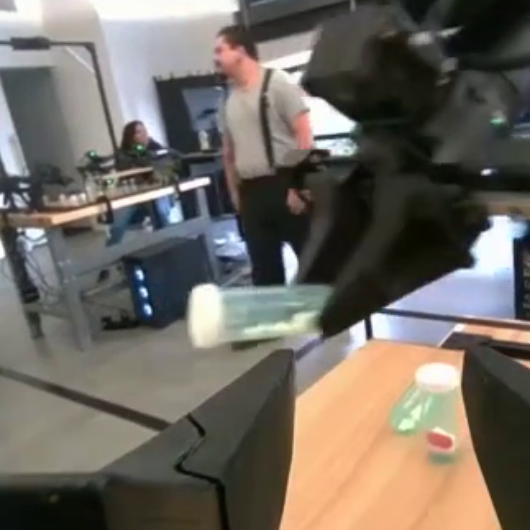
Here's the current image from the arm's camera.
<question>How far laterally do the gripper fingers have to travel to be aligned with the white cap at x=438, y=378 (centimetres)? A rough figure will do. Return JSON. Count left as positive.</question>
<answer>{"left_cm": -6}</answer>
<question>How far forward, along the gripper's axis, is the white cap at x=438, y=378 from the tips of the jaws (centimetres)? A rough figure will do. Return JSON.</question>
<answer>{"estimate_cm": 20}</answer>
